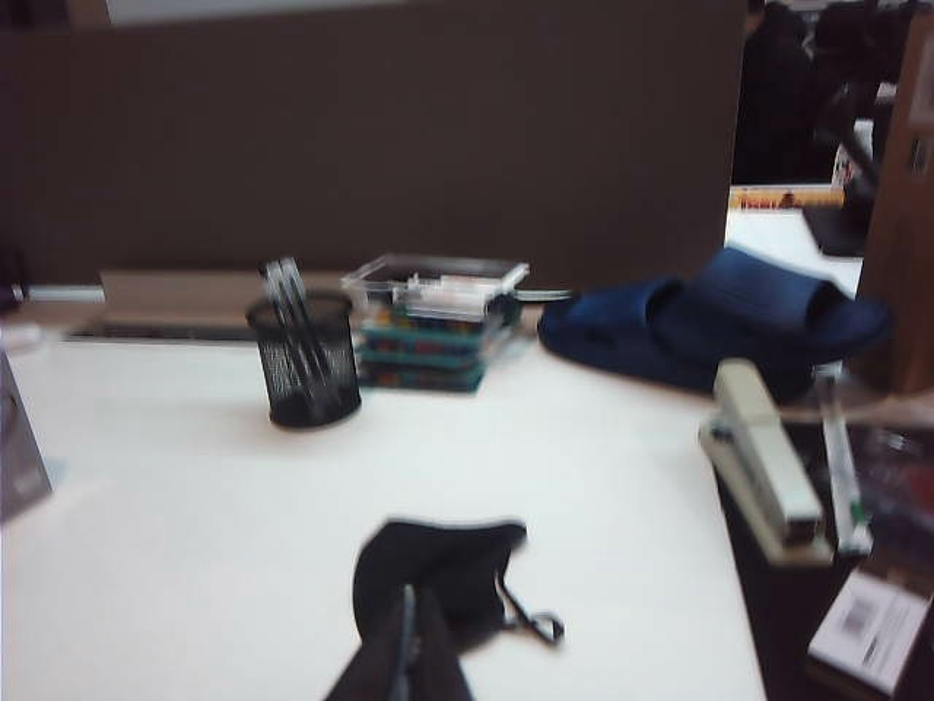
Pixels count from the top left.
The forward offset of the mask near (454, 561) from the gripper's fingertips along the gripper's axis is 22.4 centimetres.
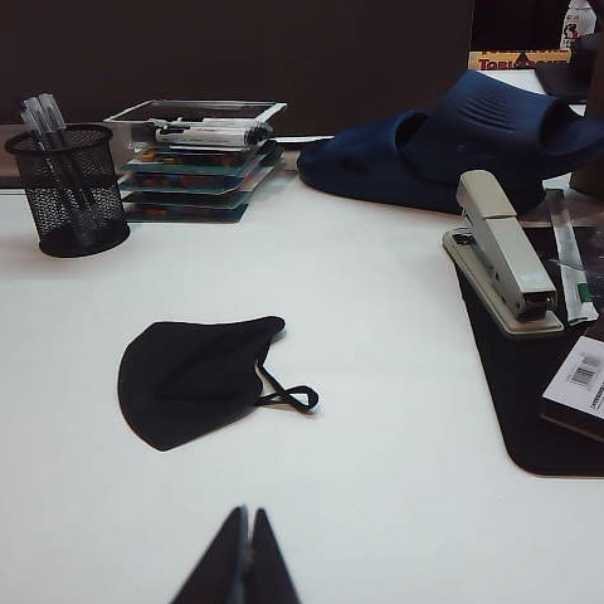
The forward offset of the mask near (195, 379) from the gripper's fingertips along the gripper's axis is 21.6 centimetres.
